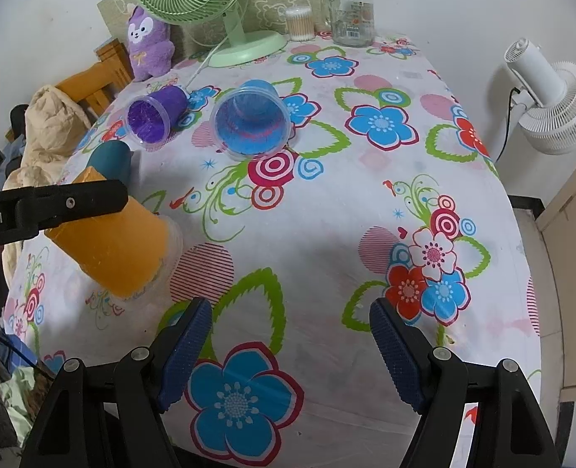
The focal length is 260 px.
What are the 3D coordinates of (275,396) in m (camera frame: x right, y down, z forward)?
(-0.008, 0.106, 0.145)

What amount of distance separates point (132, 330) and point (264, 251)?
0.449 feet

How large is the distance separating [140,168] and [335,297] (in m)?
0.287

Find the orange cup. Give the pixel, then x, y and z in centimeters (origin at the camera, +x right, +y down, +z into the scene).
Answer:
(116, 253), at (-10.3, 1.1, 13.1)

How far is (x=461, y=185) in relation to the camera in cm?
19.8

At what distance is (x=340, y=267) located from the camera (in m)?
0.183

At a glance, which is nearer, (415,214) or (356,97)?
(415,214)

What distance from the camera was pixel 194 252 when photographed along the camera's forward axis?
0.691 ft

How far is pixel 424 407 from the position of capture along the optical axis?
56mm

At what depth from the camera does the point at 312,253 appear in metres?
0.192

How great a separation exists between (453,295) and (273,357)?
0.135 m

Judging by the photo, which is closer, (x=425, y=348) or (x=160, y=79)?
(x=425, y=348)

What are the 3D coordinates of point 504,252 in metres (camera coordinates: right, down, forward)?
(0.182, 0.016, 0.160)

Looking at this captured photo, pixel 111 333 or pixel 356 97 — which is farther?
pixel 356 97

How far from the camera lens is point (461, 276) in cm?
16.0

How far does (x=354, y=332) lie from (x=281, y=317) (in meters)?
0.051

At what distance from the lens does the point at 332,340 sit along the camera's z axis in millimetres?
158

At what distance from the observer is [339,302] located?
170 mm
